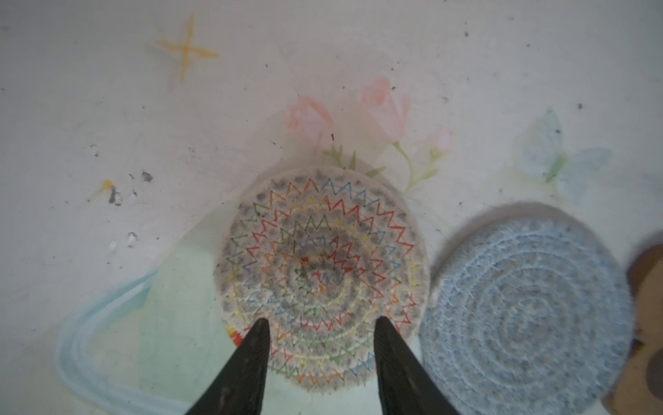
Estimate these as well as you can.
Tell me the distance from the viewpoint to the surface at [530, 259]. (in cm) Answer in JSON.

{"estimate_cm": 11.6}

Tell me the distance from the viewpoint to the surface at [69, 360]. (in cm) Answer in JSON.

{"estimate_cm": 12.5}

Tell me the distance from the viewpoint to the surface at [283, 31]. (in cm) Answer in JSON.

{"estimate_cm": 11.5}

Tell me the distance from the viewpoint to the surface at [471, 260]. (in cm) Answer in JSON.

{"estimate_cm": 11.7}

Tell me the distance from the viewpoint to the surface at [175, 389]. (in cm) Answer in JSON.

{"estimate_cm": 12.6}

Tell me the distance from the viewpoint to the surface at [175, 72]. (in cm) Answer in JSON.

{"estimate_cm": 11.6}

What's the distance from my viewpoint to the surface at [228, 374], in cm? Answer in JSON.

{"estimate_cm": 6.5}

